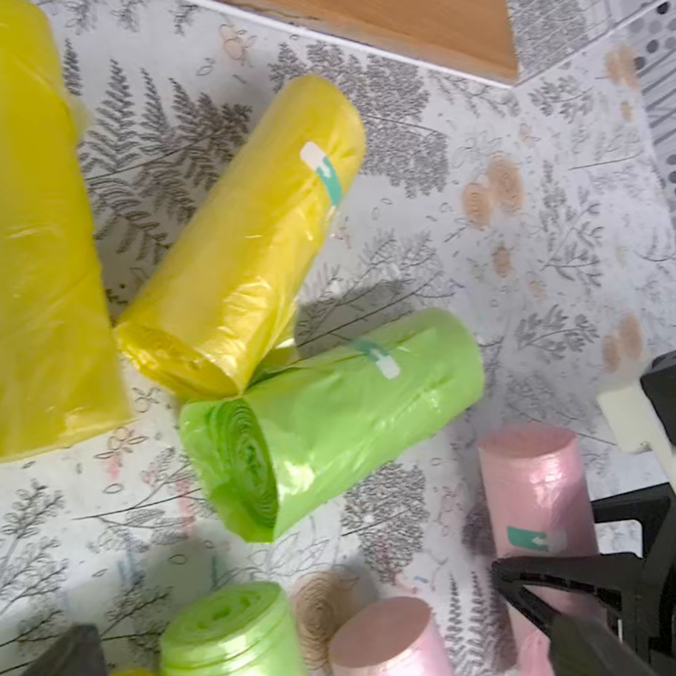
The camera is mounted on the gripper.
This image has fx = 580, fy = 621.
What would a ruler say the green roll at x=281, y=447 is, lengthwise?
14.0 centimetres.

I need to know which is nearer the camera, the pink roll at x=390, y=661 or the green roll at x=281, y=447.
The green roll.

